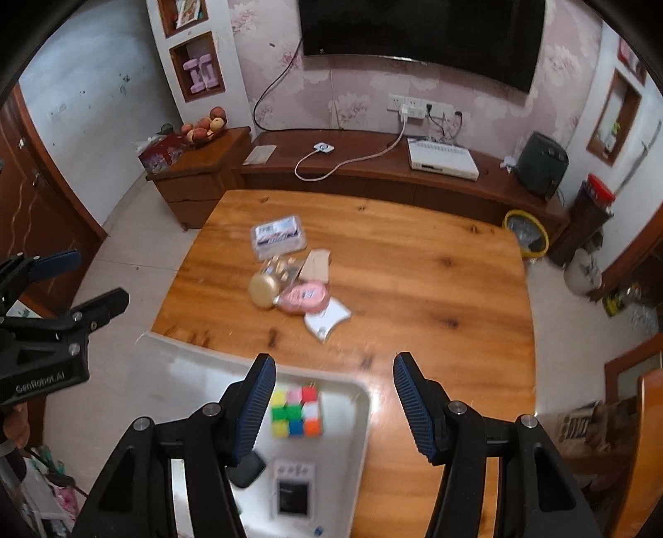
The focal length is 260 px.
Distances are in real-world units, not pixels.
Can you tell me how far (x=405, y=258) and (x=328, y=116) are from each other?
1142 mm

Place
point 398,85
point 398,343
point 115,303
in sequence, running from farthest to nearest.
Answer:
point 398,85
point 398,343
point 115,303

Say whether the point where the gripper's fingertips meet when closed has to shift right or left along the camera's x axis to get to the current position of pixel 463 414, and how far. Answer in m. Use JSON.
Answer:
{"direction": "right", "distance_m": 0.042}

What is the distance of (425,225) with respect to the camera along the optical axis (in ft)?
1.469

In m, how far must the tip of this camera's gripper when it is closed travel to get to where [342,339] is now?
0.225

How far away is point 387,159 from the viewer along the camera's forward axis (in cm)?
102.6

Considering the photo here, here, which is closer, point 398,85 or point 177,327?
point 177,327

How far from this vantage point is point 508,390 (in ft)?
0.981

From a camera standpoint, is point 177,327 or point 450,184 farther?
point 450,184

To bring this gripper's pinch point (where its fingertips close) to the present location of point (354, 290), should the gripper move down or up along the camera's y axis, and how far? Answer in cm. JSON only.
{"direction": "up", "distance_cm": 3.9}

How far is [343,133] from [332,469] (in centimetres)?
140.1

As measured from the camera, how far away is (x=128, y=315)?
3.629ft

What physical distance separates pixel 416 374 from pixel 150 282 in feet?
5.144

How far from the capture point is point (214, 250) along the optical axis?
436 millimetres

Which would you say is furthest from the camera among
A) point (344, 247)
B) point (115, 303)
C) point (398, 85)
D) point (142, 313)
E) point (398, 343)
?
point (142, 313)

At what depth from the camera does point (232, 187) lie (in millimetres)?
1102

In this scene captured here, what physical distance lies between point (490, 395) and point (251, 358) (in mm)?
350

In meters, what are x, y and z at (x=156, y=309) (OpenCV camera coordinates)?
(-0.957, 0.089, 1.119)

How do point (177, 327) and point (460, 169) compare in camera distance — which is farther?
point (460, 169)

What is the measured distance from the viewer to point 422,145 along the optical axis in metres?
1.023

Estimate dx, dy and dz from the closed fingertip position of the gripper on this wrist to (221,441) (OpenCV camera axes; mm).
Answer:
(-36, 10, -66)

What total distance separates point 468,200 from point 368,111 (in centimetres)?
67.4

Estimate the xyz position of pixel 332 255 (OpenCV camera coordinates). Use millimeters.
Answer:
(-6, -62, 421)

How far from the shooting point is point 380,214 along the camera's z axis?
18.21 inches

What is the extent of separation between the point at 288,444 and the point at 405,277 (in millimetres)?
300

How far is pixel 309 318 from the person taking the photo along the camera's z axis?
1.144 ft

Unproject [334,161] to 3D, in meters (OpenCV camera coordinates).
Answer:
(-0.004, -0.579, 1.026)
